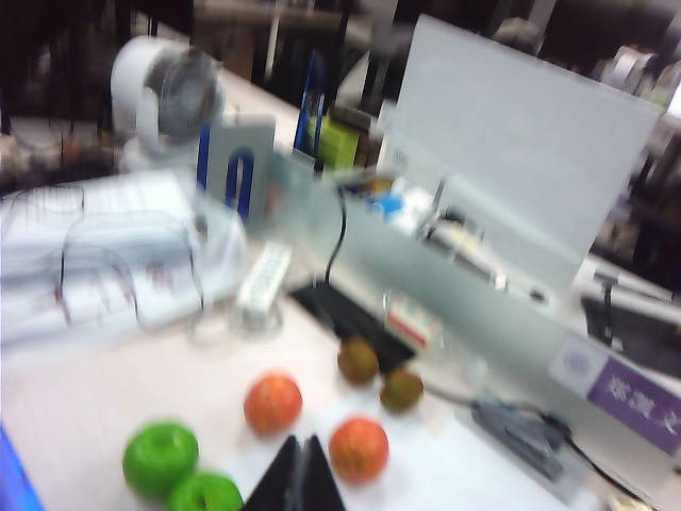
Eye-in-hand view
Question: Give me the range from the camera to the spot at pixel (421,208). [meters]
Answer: The depth is 1.06 m.

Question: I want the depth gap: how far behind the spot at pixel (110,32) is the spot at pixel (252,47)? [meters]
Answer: Estimated 2.57 m.

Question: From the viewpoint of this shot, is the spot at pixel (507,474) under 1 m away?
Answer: Yes.

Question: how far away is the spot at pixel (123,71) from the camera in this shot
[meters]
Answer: I'd estimate 1.07 m.

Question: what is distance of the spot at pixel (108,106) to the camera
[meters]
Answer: Roughly 1.39 m.

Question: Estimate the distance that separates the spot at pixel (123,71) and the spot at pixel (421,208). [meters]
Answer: 0.72 m or so.

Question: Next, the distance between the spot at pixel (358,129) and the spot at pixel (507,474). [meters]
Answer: Estimated: 0.85 m.

